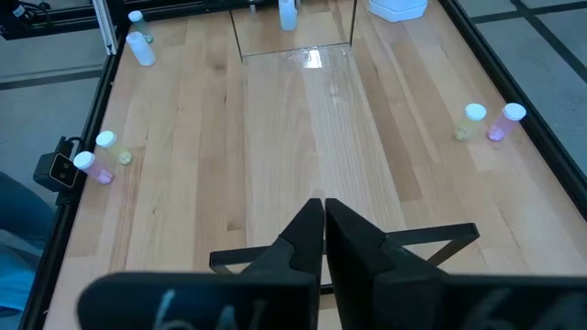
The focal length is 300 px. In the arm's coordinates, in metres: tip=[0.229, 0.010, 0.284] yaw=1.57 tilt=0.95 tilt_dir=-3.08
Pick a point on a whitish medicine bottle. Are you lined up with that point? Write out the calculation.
Whitish medicine bottle: at (468, 126)
Spot straight below the gripper: (324, 313)
Error right in the image ≈ 0.228 m
Error up in the image ≈ 0.245 m
Image right, in the arm's axes = (cos(yaw), sin(yaw)) = (cos(1.57), sin(1.57)) = (0.001, 1.000)
Image up, in the arm's axes = (-sin(yaw), cos(yaw)) = (-1.000, 0.001)
Move = error right × image right + error up × image up = 0.228 × (0.001, 1.000) + 0.245 × (-1.000, 0.001) = (-0.245, 0.228) m
New position = tip + move = (0.229, 0.010) + (-0.245, 0.228) = (-0.016, 0.238) m
Distance to move = √((-0.245)² + 0.228²) = 0.335 m
Lined up (within 0.02 m)? 0.335 ≥ 0.02, so no
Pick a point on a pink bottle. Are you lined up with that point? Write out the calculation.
Pink bottle: at (86, 163)
Spot straight below the gripper: (324, 313)
Error right in the image ≈ -0.333 m
Error up in the image ≈ 0.189 m
Image right, in the arm's axes = (cos(yaw), sin(yaw)) = (cos(1.57), sin(1.57)) = (0.001, 1.000)
Image up, in the arm's axes = (-sin(yaw), cos(yaw)) = (-1.000, 0.001)
Move = error right × image right + error up × image up = -0.333 × (0.001, 1.000) + 0.189 × (-1.000, 0.001) = (-0.189, -0.333) m
New position = tip + move = (0.229, 0.010) + (-0.189, -0.333) = (0.040, -0.323) m
Distance to move = √((-0.189)² + (-0.333)²) = 0.383 m
Lined up (within 0.02 m)? 0.383 ≥ 0.02, so no
